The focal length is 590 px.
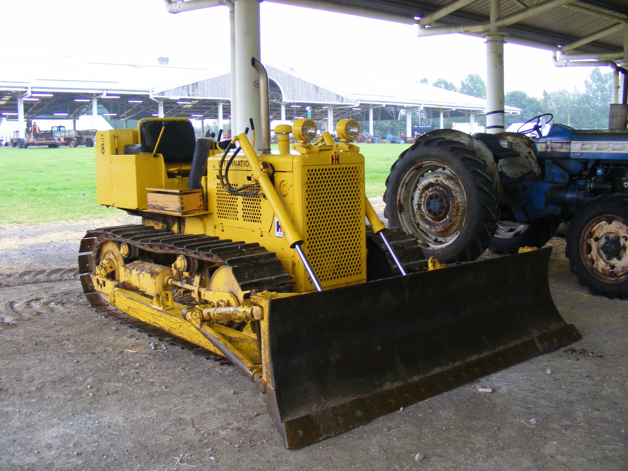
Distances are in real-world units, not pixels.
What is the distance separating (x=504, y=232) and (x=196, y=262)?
5.02 m

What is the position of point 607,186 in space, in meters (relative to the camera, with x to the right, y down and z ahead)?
(3.50, -0.58, 7.08)

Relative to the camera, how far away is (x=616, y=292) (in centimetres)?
624

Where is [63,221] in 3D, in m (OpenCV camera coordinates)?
(-5.12, -0.28, 12.13)

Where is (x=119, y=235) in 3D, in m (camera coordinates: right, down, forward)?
(-1.95, 0.00, 5.95)

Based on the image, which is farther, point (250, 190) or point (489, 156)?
point (489, 156)

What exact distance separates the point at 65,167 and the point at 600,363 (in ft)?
75.8

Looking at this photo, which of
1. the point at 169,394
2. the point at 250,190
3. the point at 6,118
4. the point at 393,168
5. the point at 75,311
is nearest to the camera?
the point at 169,394

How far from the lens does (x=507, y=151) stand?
7.43 metres

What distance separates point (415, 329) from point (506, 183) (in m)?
4.01

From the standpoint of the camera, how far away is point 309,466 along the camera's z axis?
319cm

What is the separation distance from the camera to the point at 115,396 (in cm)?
410

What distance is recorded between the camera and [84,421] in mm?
3746

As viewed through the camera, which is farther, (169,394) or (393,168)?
(393,168)

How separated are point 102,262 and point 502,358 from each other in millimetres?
4172

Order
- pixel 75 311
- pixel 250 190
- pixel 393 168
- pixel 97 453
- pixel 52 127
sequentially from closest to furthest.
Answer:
pixel 97 453 < pixel 250 190 < pixel 75 311 < pixel 393 168 < pixel 52 127

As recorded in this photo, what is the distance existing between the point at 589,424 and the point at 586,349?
1430 millimetres

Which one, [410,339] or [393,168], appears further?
[393,168]

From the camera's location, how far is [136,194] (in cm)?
607

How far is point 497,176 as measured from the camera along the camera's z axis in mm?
6961

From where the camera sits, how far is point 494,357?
4.49m

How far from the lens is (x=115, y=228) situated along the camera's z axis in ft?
20.5

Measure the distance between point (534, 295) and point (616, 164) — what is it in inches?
118
